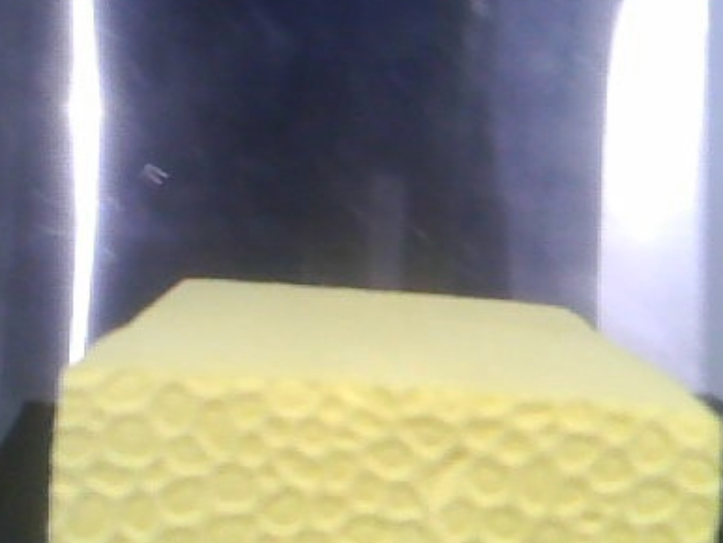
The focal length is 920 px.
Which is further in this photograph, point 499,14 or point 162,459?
point 499,14

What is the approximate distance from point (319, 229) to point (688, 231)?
0.075 m

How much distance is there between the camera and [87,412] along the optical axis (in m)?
0.081

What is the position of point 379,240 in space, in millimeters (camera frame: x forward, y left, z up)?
(188, -4, 6)

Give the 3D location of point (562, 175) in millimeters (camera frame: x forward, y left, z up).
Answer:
(188, -41, 20)

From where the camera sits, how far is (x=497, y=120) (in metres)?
0.188

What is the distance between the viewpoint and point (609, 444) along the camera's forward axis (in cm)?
8.2

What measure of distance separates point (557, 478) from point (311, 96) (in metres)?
0.123

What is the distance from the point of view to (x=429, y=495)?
3.20 inches

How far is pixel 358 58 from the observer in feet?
0.620

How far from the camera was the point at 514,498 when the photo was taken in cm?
8.2

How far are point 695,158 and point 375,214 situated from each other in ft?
0.218

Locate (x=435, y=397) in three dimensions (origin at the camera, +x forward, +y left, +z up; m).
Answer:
(0.080, -0.006, -0.011)

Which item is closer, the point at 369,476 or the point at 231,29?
the point at 369,476

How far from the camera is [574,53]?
18.9 cm

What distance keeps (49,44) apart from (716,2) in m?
0.138

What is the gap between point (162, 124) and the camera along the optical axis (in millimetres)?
188

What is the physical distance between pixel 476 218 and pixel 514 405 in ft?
0.362

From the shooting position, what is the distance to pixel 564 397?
0.265 ft

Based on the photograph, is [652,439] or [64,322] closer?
[652,439]

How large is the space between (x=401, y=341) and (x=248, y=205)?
0.098 metres
